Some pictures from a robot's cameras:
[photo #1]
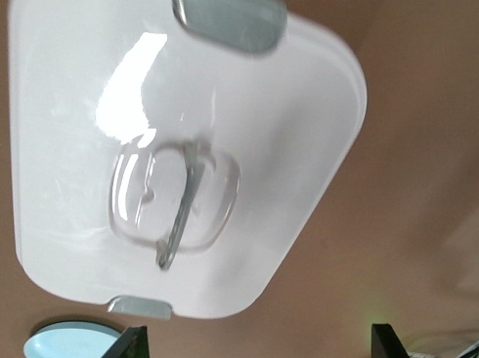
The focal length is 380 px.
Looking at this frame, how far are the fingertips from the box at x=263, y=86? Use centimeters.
Approximately 16.2 cm.

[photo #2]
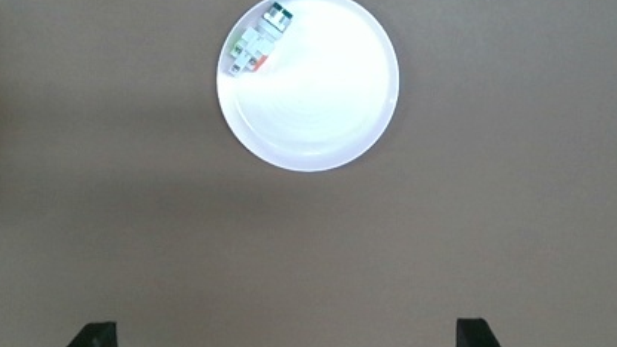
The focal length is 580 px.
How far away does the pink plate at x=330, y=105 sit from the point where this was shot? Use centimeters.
Approximately 59.8 cm.

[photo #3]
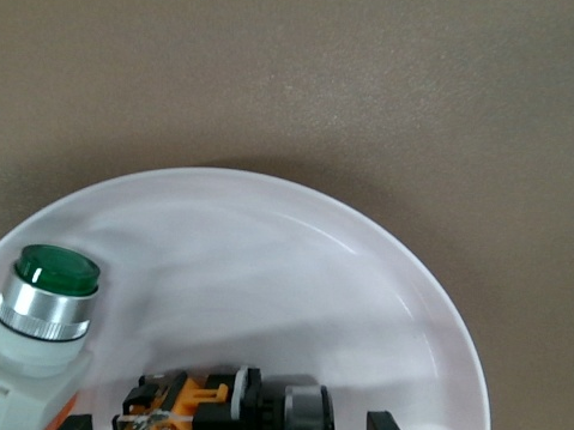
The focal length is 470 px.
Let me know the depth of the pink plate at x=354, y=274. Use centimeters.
Approximately 15.1 cm.

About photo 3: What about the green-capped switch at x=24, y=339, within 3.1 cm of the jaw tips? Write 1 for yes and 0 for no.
0

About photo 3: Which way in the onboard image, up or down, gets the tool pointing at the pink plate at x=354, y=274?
Up.

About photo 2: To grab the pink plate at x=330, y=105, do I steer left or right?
Right.

